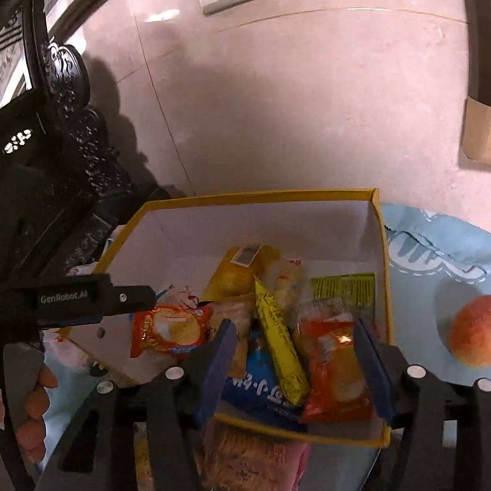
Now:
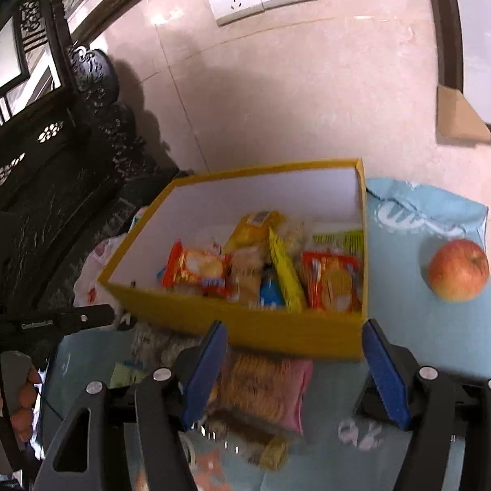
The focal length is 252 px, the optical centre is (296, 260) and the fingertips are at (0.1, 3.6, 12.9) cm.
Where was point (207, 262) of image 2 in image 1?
[180, 323]
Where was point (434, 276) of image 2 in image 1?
[459, 342]
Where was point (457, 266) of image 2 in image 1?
[488, 335]
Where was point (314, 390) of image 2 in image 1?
[312, 477]
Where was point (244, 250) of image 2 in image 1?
[227, 306]
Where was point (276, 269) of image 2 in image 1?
[266, 336]
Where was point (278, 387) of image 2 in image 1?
[271, 471]
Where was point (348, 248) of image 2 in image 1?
[355, 299]
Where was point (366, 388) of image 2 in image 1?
[370, 471]
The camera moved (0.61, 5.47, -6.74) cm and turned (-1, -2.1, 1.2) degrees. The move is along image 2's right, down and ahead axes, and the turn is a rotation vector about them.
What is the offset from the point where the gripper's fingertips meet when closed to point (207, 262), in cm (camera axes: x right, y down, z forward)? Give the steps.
Match in image 1: (180, 323)
Lens distortion: too large to triangulate
Estimated depth ≈ 27.7 cm
Right of the camera ≈ -10.3 cm
Down from the camera ≈ 0.2 cm
Offset = (right, down, depth) - fingertips = (-10.3, 0.2, 27.7) - (0.1, 3.6, 12.9) = (-10.4, -3.4, 14.8) cm
Between the fingers? no
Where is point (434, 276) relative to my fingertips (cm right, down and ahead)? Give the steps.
Match in image 1: (459, 342)
Lens distortion: too large to triangulate
Estimated depth ≈ 26.5 cm
Right of the camera ≈ 16.3 cm
Down from the camera ≈ 1.9 cm
Offset = (right, down, depth) - fingertips = (16.3, 1.9, 26.5) - (0.1, 3.6, 12.9) = (16.2, -1.7, 13.6) cm
Between the fingers? no
